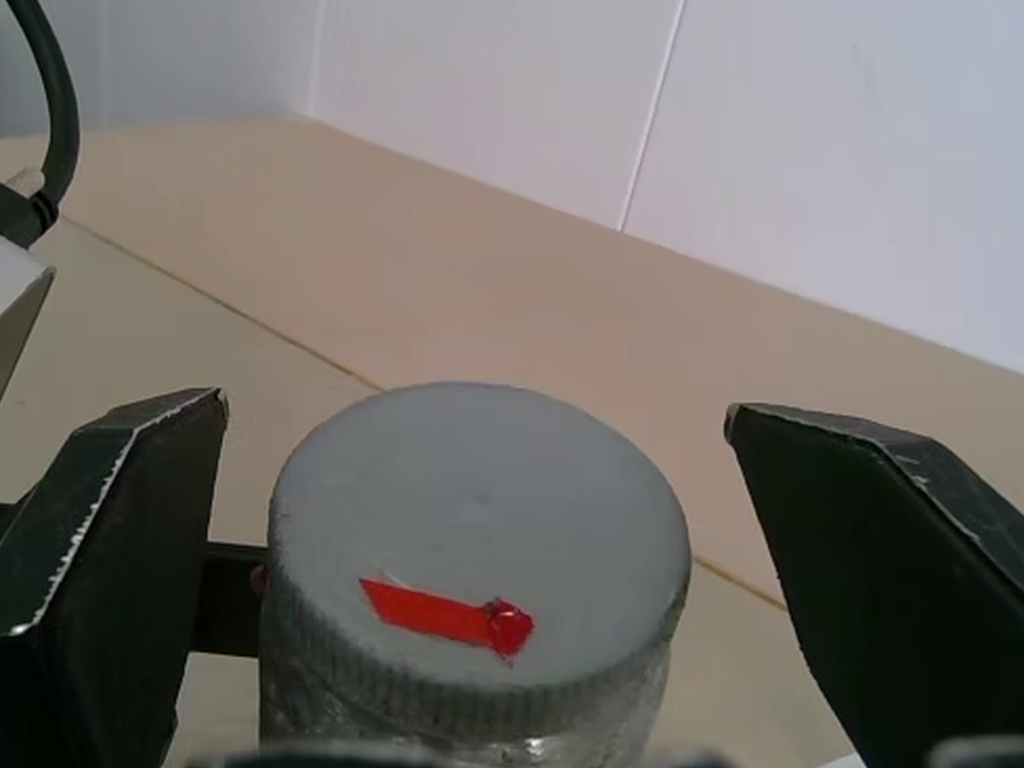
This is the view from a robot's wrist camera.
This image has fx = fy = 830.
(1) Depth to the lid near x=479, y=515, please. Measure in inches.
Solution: 3.3 in
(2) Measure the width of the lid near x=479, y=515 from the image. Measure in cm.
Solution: 4.1 cm
